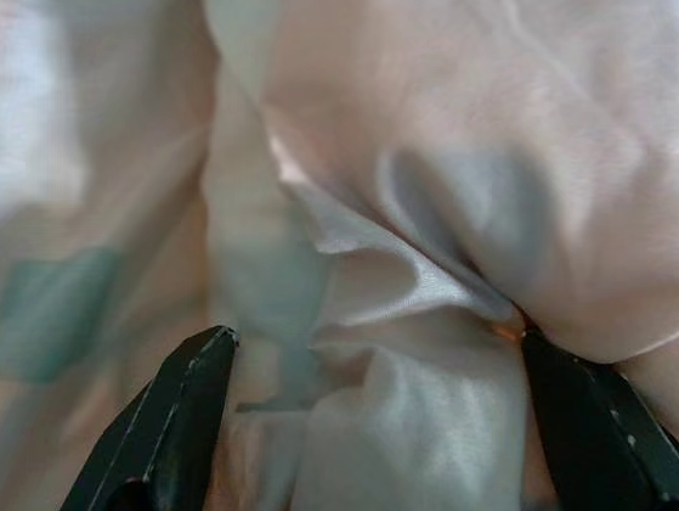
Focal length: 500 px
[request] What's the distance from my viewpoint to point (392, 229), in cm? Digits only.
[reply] 9.2
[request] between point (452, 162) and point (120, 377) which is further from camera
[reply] point (120, 377)
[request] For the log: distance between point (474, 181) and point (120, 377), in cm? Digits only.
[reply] 8.5
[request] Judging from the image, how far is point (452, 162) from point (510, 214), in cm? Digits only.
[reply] 1.3
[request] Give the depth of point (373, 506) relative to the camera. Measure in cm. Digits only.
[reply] 7.7
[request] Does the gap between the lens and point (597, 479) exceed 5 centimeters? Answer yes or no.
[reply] yes
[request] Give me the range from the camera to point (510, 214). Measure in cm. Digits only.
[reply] 7.9
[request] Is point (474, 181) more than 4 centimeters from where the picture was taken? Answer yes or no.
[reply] yes
